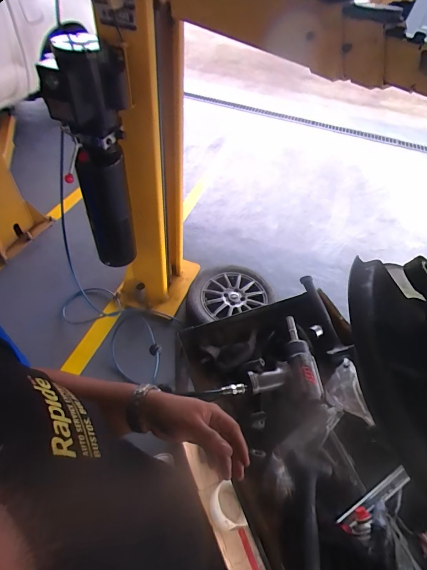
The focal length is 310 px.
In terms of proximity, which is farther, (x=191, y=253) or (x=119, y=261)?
(x=191, y=253)

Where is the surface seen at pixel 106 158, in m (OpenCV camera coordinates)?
(-0.372, -0.437, 1.086)

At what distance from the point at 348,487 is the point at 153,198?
1.39 meters

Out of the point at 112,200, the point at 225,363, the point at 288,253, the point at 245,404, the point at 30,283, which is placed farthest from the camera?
the point at 288,253

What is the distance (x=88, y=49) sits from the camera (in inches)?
35.37

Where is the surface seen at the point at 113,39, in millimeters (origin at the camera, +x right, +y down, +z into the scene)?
(-342, -844, 1075)

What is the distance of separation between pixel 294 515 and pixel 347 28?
34.07 inches

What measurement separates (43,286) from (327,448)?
1.87 metres

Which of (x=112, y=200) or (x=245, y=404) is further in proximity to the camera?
(x=112, y=200)

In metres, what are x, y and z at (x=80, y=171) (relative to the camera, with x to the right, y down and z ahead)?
(-0.484, -0.415, 1.139)

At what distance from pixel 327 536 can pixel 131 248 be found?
1141 mm

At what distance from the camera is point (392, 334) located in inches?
7.89

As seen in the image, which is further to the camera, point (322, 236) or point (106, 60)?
point (322, 236)

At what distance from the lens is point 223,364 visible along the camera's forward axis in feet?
2.62

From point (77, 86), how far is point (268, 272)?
150.6 cm

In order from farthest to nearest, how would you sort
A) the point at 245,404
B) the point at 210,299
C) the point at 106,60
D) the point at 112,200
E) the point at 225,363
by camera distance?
1. the point at 210,299
2. the point at 112,200
3. the point at 106,60
4. the point at 225,363
5. the point at 245,404

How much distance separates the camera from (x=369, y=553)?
20.48 inches

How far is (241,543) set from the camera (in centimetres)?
113.8

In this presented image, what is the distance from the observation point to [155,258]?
1.82 m

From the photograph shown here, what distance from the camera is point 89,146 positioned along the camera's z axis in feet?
3.50

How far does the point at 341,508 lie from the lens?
0.61 metres

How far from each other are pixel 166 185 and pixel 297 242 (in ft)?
3.75

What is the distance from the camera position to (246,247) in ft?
7.86
